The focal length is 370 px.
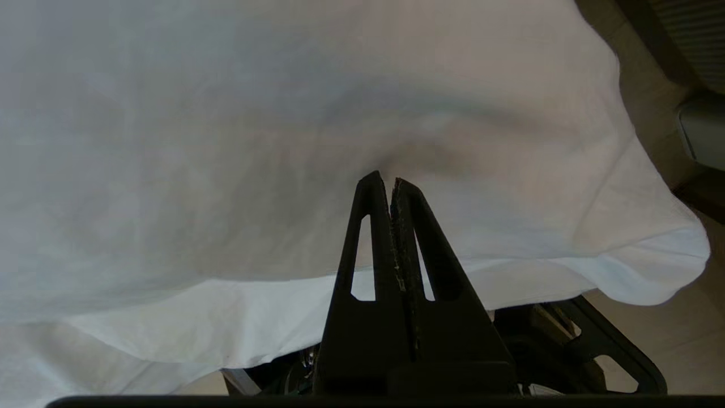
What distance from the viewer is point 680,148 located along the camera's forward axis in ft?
2.223

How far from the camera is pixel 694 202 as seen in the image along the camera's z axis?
67.7cm

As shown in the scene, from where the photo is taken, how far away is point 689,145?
0.648m

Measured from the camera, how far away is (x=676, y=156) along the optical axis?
0.685 metres

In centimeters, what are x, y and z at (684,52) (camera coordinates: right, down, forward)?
(45.6, -21.5, 51.3)

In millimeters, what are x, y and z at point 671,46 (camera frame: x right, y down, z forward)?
(476, -243, 558)

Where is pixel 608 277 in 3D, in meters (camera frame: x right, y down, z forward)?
(0.128, 0.038, 0.188)

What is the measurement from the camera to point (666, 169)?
2.292ft

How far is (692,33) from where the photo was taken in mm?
468

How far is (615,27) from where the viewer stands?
618mm

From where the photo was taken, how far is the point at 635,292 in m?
0.184

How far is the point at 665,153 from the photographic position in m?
0.687
